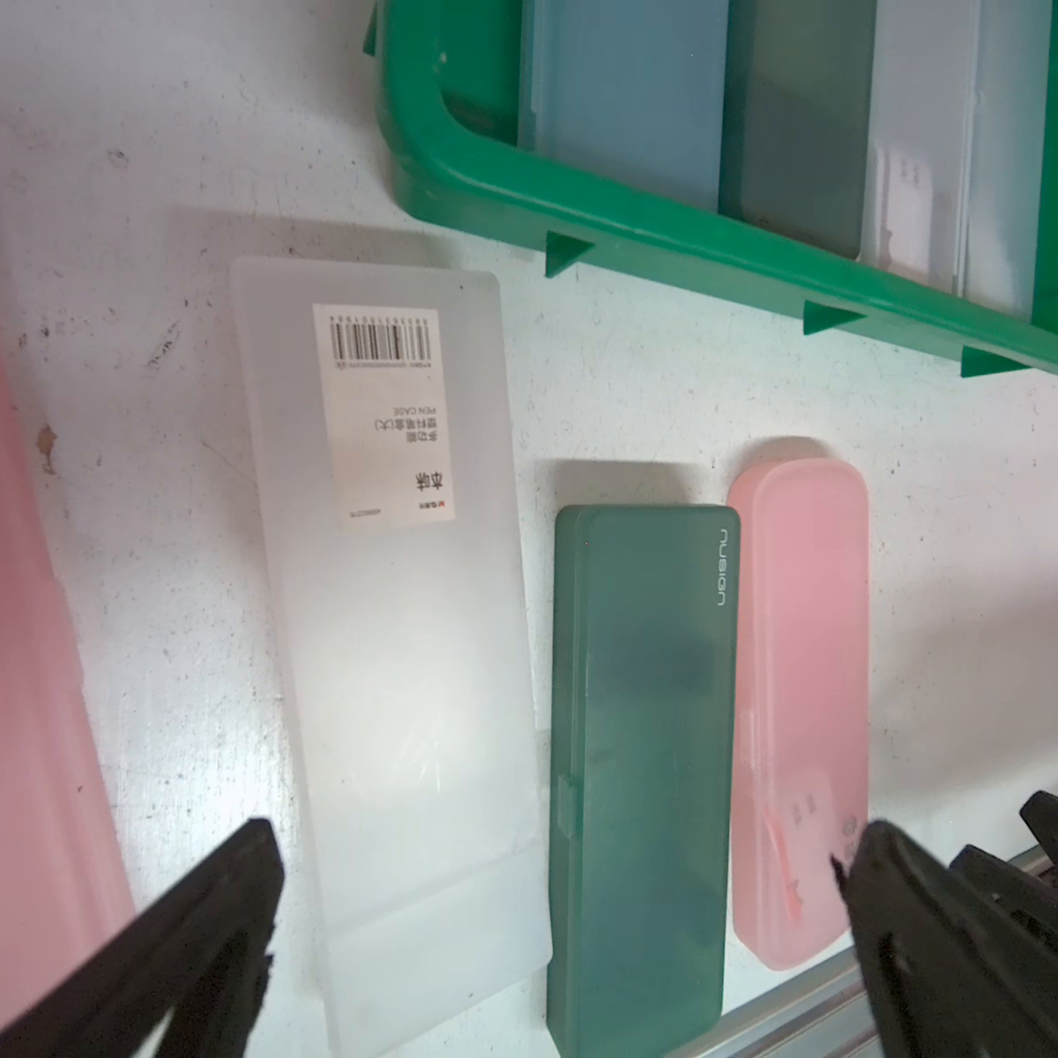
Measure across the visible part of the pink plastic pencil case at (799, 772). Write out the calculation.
Real size ~ 22.1 cm
Edge pixels: (798, 459), (801, 963)
Size in pixels = sqrt((801 - 798)**2 + (963 - 459)**2) = 504 px
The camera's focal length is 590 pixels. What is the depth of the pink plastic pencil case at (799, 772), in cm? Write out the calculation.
Depth = focal length * real size / size in pixels = 590 * 22.1 / 504 = 25.9 cm
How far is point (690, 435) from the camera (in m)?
0.243
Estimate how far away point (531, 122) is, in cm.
18.5
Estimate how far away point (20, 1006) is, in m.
0.143
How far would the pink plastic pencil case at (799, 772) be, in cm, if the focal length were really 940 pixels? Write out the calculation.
Depth = focal length * real size / size in pixels = 940 * 22.1 / 504 = 41.2 cm
